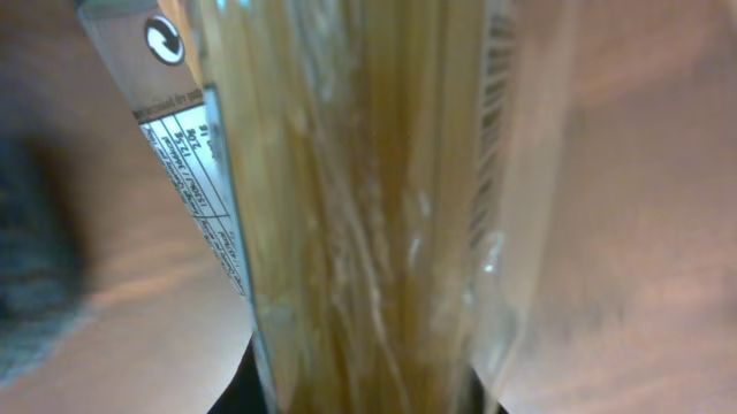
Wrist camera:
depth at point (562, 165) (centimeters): 33.4
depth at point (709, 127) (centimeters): 32.9
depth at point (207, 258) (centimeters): 34.6
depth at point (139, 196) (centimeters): 34.7
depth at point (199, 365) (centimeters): 34.9
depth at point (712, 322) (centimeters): 33.2
